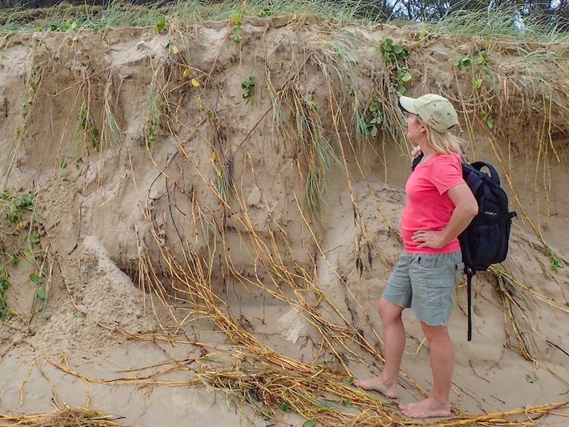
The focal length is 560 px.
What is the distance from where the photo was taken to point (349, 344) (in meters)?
3.76

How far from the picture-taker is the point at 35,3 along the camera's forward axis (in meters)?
8.35

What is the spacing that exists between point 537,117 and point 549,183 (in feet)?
1.83

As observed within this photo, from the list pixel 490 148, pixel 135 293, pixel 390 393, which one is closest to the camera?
pixel 390 393

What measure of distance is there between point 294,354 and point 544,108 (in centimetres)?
282

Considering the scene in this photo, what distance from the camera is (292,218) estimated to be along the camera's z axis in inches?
169

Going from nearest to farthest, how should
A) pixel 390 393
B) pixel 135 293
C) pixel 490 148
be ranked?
pixel 390 393 < pixel 135 293 < pixel 490 148

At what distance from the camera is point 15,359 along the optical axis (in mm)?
3611

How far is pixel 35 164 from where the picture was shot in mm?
4670

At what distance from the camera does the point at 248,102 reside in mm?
4451

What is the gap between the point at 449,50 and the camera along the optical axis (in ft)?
15.2

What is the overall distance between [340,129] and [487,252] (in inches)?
71.0

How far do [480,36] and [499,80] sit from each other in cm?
52

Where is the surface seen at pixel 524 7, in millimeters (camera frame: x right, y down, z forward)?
(2594, -2232, 6029)

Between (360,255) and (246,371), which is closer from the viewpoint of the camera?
(246,371)

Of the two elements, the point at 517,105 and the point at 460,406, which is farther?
the point at 517,105

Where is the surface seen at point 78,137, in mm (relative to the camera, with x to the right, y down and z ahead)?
(-1683, -618, 4613)

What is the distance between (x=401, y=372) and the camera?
3.65 meters

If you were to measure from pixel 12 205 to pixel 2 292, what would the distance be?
705mm

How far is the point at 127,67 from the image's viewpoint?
457 cm

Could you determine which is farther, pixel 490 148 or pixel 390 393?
pixel 490 148

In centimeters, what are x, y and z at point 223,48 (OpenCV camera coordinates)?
(-49, -133, 455)

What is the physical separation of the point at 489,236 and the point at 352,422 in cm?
126
